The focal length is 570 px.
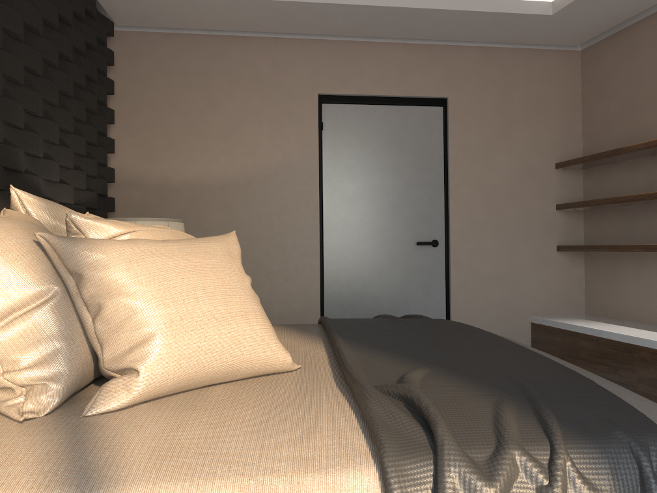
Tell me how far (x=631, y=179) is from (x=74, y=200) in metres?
3.61

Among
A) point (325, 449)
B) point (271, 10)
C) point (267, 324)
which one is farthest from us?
point (271, 10)

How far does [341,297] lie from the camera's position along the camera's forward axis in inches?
171

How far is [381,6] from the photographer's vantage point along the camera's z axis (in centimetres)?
369

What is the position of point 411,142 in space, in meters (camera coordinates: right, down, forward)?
(0.65, -0.80, 4.38)

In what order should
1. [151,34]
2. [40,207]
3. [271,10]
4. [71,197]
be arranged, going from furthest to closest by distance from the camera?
[151,34]
[271,10]
[71,197]
[40,207]

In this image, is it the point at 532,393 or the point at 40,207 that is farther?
the point at 40,207

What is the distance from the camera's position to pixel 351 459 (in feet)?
3.32

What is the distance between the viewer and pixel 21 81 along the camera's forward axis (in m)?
2.72

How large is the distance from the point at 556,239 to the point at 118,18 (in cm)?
355

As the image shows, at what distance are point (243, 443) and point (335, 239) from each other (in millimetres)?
3320

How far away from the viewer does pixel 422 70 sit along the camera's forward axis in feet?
14.2

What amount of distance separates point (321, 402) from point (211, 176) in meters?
3.24

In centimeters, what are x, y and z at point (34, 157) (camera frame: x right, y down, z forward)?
(-140, -43, 293)

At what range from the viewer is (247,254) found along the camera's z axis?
4.27 metres

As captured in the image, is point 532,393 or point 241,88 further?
point 241,88

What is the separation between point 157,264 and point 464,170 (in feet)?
11.0

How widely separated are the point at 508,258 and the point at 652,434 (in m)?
3.44

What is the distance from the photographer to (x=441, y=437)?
99 centimetres

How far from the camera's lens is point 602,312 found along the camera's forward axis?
13.7 ft

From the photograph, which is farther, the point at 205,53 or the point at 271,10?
the point at 205,53

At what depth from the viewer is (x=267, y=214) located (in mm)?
4276

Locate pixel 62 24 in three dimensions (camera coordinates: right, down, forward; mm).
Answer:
(-1443, -1217, 3299)
